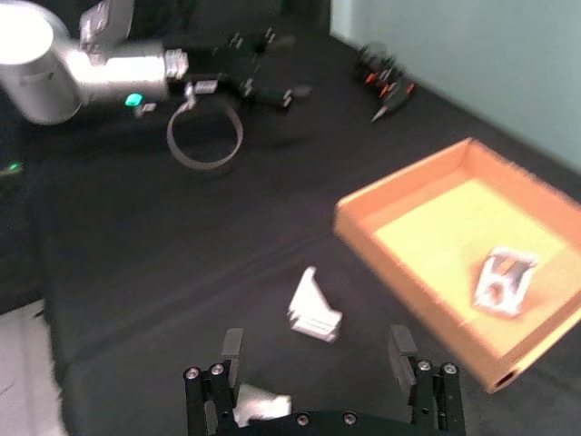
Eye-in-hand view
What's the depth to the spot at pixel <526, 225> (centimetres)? 38.7
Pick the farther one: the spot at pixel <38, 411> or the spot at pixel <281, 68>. spot at pixel <38, 411>
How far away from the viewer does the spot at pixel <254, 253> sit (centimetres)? 35.7
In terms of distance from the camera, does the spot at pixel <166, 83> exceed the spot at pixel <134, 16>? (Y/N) N
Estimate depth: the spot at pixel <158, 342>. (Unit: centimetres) 29.4
